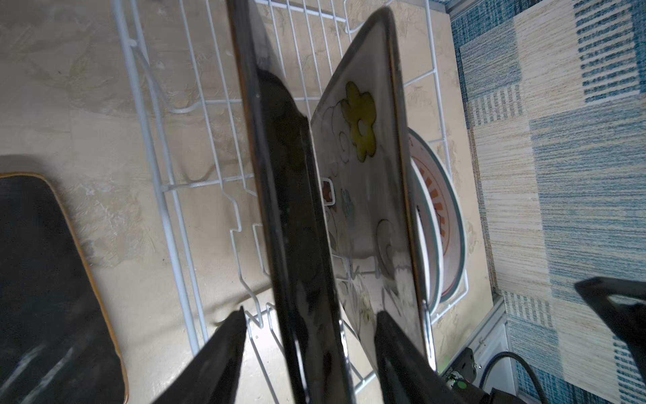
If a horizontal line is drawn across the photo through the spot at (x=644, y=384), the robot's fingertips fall above it.
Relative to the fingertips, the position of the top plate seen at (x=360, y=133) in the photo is higher.
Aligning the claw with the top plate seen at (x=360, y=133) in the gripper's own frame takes 30 mm to the right and 59 mm up.
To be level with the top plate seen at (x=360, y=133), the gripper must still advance 68 mm.
